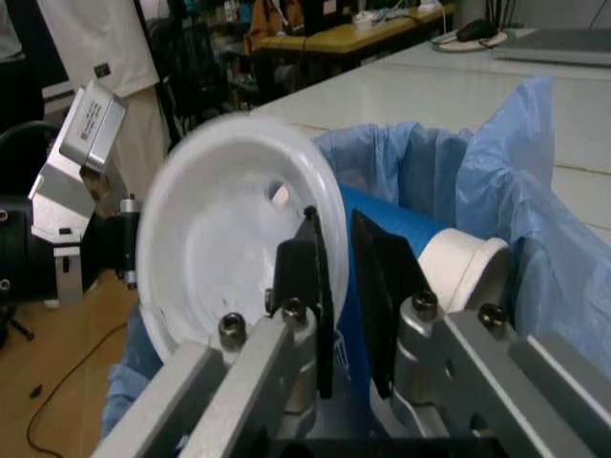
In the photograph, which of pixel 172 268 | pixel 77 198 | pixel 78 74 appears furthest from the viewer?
pixel 78 74

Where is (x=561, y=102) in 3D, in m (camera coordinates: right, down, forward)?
(0.429, -0.160, 0.506)

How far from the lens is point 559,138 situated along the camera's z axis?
0.428 metres

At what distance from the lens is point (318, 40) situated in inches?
64.58

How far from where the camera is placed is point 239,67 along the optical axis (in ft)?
10.660

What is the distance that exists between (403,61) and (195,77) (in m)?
2.872

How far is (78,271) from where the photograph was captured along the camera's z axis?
0.216 meters

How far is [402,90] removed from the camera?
711 mm

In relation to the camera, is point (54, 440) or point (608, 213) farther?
point (54, 440)

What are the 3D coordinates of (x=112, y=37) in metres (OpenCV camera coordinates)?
(-0.640, -0.489, 1.029)

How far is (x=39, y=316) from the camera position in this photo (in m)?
1.729

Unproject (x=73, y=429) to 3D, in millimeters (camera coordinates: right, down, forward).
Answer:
(-886, 577, 1185)

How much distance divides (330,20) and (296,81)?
1.590 feet

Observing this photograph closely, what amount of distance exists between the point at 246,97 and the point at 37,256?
10.352 ft

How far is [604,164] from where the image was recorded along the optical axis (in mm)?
366

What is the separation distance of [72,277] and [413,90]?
69.4 cm

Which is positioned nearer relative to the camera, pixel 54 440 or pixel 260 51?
pixel 54 440

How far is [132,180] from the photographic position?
1.211m

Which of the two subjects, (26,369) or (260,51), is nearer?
(26,369)

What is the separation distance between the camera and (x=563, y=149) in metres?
0.408

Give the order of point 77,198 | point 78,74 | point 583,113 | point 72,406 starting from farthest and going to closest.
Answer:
point 72,406 > point 78,74 > point 583,113 > point 77,198

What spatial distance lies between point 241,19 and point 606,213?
10.126ft

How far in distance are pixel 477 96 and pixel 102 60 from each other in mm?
1135
